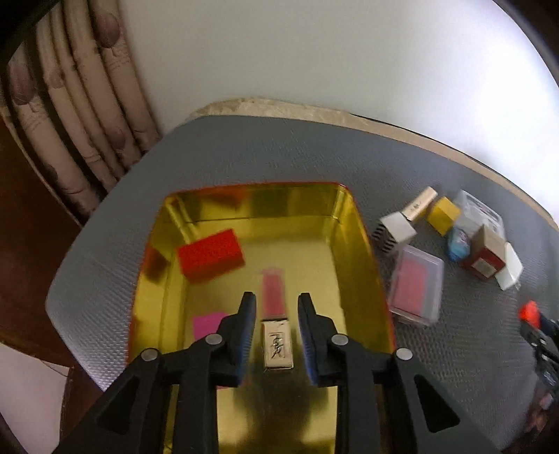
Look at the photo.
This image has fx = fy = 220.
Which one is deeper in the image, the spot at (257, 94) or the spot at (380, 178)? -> The spot at (257, 94)
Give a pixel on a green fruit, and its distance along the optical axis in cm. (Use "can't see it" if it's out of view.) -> can't see it
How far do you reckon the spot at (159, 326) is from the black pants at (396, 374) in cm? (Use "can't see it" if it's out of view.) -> can't see it
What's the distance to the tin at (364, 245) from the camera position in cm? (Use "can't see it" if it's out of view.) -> 16.3 cm
